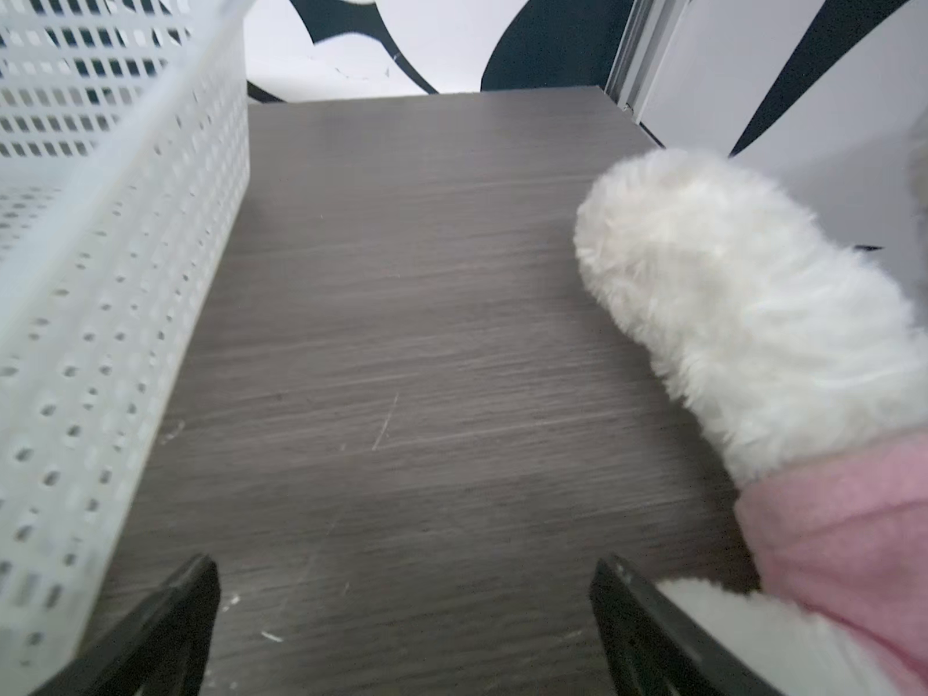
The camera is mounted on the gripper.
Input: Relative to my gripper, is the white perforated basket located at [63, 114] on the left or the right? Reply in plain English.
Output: The white perforated basket located at [63, 114] is positioned to the gripper's left.
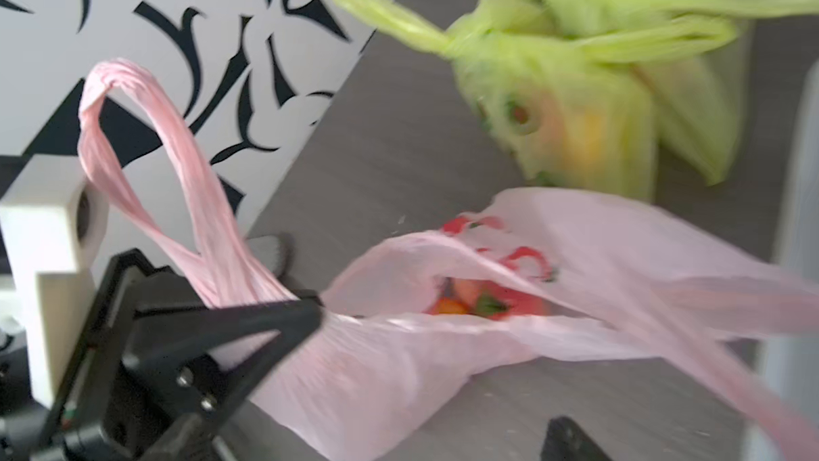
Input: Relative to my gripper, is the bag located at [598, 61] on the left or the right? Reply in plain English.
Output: The bag located at [598, 61] is positioned to the gripper's right.
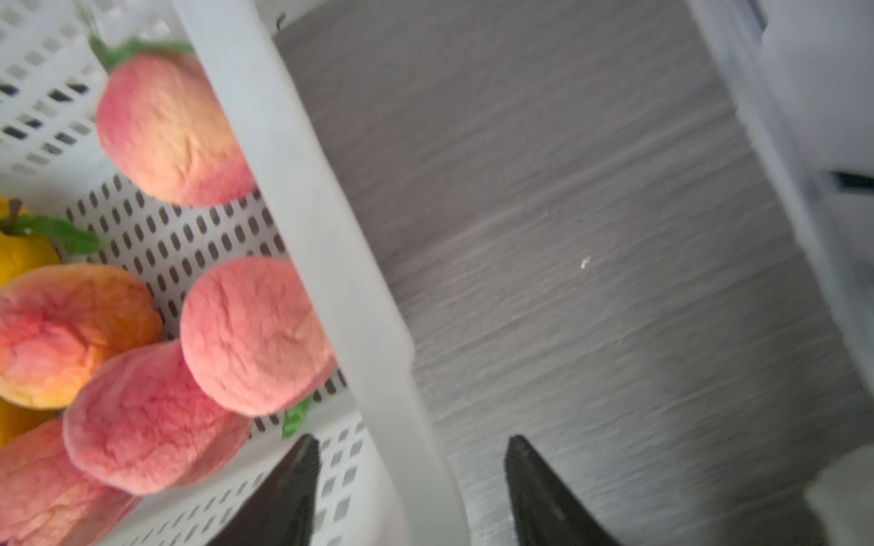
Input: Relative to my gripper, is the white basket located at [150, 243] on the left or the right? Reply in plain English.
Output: The white basket located at [150, 243] is positioned to the gripper's left.
